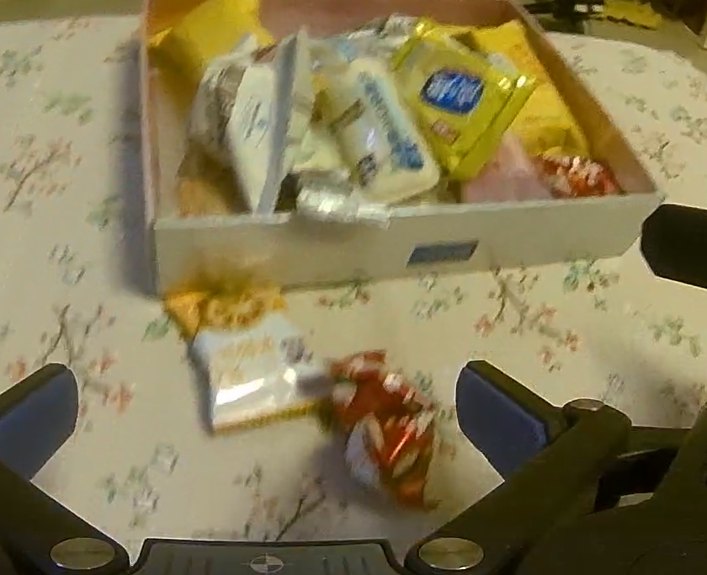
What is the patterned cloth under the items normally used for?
Covering a table
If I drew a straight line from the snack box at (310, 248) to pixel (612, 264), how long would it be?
Best guess: 17.5 centimeters.
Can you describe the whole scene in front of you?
An open, pale box full of wrapped items in yellow, white, pink and red sits on a table with a floral cloth. In front of it lie a white and yellow-orange packet and a red shiny wrapped item. Parts of my gripper are visible along the bottom and sides of the view.
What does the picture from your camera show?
It shows my gripper facing two wrapped items on a floral tablecloth, with an open box of assorted packets behind them.
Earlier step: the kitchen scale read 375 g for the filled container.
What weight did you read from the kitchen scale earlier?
The kitchen scale read 375 g.
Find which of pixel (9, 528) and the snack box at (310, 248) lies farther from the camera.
The more distant is the snack box at (310, 248).
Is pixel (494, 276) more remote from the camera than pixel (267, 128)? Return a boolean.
true
